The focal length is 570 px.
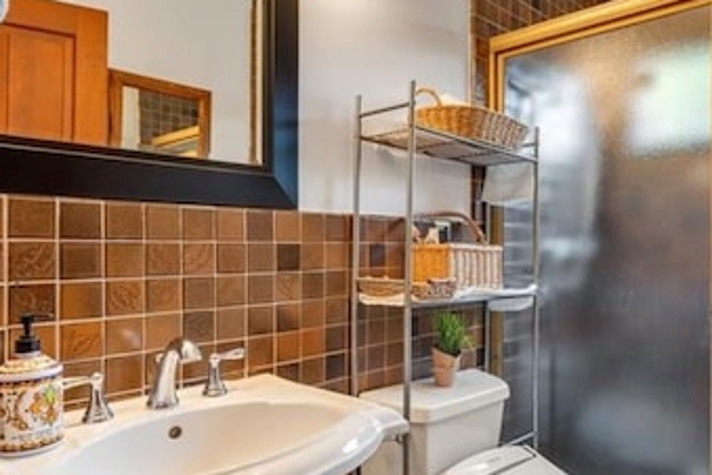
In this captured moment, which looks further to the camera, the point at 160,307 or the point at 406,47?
the point at 406,47

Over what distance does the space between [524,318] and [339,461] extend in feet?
3.89

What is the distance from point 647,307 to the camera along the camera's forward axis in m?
1.53

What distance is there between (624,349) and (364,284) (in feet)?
2.64

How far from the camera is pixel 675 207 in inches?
58.4

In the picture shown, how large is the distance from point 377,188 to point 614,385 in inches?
35.9

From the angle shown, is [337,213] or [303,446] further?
[337,213]

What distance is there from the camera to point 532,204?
183 cm

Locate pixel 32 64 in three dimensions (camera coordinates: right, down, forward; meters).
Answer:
(-0.52, -0.29, 1.06)

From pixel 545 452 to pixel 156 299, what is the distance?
1.31 meters

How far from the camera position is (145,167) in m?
1.15

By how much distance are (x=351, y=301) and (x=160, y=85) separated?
634 millimetres

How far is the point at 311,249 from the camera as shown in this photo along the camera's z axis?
138 centimetres

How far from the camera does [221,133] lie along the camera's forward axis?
1268 mm

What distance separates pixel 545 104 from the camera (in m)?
1.83

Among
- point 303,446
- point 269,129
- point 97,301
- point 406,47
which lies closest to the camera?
point 303,446

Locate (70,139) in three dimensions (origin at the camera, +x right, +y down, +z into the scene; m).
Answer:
(-0.48, -0.17, 1.08)

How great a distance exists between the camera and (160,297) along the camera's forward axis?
115cm

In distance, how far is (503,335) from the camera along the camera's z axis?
1.83 metres

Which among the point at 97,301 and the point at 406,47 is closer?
the point at 97,301

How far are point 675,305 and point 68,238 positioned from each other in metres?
1.43

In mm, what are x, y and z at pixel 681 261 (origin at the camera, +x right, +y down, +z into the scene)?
(899, 66, 1461)

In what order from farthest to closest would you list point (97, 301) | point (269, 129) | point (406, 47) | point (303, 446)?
1. point (406, 47)
2. point (269, 129)
3. point (97, 301)
4. point (303, 446)
